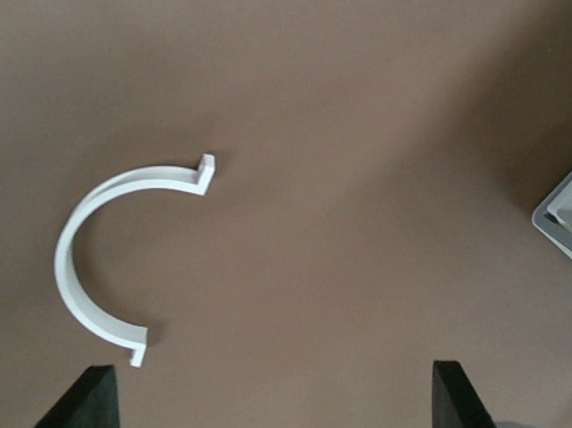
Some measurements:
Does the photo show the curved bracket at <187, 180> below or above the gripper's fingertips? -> above
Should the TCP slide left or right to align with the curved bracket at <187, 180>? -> left
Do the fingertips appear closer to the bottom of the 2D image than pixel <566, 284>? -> yes
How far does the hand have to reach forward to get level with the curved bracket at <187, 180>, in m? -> 0.250
